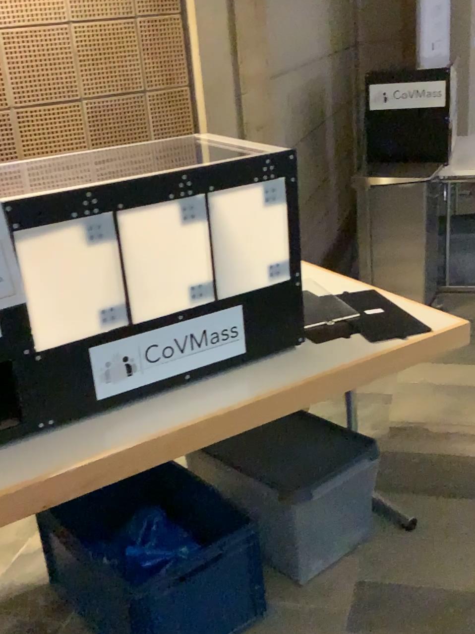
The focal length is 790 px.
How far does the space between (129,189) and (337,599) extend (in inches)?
51.2

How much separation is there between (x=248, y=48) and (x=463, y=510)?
190 centimetres

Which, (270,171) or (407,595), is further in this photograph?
(407,595)

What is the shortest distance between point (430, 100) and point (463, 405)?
6.23ft

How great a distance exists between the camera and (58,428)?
1782mm

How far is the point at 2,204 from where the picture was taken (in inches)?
63.1

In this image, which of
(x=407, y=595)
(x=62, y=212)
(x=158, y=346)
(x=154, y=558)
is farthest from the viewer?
(x=407, y=595)

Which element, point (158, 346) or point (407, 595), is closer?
point (158, 346)

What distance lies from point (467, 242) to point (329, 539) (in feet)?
9.08

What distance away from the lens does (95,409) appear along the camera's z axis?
1.82 meters

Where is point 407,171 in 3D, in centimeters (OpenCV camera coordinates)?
(94, -80, 434)

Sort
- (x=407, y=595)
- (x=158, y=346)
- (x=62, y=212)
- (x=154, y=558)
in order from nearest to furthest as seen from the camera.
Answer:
1. (x=62, y=212)
2. (x=158, y=346)
3. (x=154, y=558)
4. (x=407, y=595)

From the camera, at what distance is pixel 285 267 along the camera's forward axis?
201 centimetres

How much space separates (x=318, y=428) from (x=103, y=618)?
86 centimetres

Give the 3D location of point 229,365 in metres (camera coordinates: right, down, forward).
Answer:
(-0.02, 0.12, 2.00)

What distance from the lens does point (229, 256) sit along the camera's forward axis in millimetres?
1910

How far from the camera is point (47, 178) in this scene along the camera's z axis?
6.06 feet

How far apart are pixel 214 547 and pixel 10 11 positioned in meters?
1.82

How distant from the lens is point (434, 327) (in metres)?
2.12

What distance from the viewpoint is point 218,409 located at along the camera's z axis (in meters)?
1.83

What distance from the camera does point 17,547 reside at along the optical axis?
8.47 feet

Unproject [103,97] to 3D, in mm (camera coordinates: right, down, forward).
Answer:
(-479, -785, 2880)

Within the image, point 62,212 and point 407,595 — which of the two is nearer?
point 62,212
